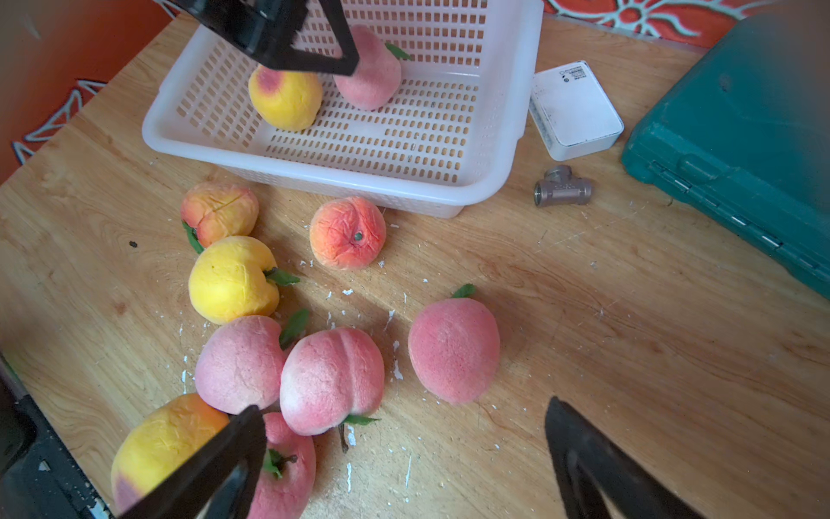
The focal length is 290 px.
Getting the TCP in line with the metal tee fitting takes 151 mm to the right and 12 mm up.
In the photo, the basket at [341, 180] is found to the left of the gripper.
Measured at the fingertips, my distance to the lone pink peach is 117 mm.
In gripper coordinates, the vertical delta from the gripper's pointing axis to the basket is 34 mm up.
